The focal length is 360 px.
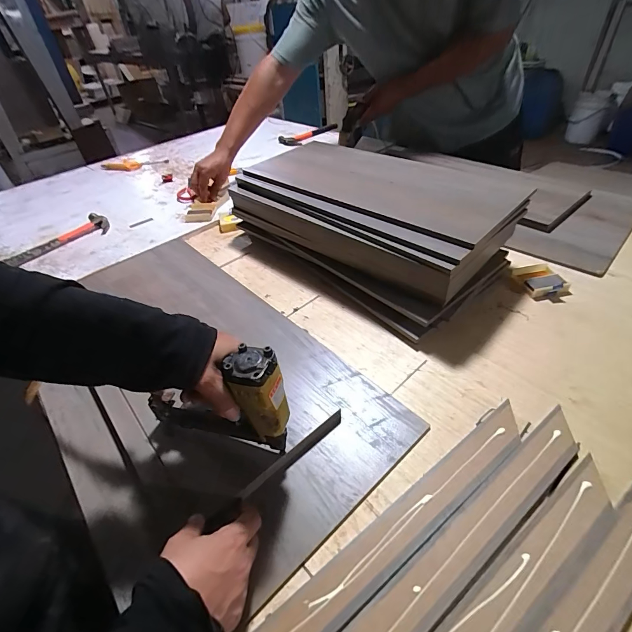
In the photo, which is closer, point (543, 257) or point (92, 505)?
point (92, 505)

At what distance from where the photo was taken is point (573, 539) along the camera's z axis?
1.150 feet

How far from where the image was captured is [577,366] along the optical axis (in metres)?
0.509

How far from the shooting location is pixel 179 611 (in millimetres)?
263

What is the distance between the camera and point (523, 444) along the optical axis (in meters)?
0.424

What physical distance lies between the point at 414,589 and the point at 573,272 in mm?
600

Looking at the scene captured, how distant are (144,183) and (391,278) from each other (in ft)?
3.075

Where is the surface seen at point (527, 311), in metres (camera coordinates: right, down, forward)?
(0.354, -0.008, 0.599)

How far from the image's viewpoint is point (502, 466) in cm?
40.6

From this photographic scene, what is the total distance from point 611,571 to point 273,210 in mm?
683

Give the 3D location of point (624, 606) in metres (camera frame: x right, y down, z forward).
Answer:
(0.268, 0.252, 0.311)

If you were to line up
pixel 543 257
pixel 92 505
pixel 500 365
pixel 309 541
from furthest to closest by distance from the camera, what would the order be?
pixel 543 257 > pixel 500 365 > pixel 92 505 > pixel 309 541

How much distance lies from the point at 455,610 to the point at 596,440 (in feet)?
0.867

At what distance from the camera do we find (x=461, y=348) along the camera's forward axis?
0.546m

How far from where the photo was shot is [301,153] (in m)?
0.811

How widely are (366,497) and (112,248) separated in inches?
30.90

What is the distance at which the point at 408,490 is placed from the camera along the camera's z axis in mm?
400

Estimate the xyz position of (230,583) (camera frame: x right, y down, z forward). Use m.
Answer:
(-0.072, 0.226, 0.302)

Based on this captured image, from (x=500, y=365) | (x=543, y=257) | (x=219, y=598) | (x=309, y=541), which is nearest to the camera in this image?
(x=219, y=598)

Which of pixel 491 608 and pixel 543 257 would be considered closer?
pixel 491 608

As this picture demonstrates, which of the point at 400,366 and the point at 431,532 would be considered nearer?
the point at 431,532

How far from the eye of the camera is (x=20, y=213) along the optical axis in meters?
1.044

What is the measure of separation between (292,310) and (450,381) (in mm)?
290
